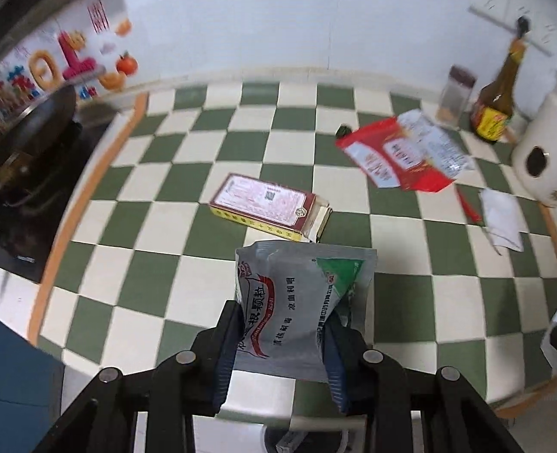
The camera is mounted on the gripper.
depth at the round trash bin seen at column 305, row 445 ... 63 centimetres
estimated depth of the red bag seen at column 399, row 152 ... 36 centimetres
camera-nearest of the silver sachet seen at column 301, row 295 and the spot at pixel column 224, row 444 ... the silver sachet seen at column 301, row 295
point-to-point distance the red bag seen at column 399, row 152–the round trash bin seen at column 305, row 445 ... 86 centimetres
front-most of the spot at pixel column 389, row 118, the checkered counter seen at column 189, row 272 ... the checkered counter seen at column 189, row 272
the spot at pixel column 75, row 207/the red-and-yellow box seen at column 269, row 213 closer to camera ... the red-and-yellow box seen at column 269, row 213
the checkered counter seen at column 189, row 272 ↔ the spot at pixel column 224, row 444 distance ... 88 centimetres
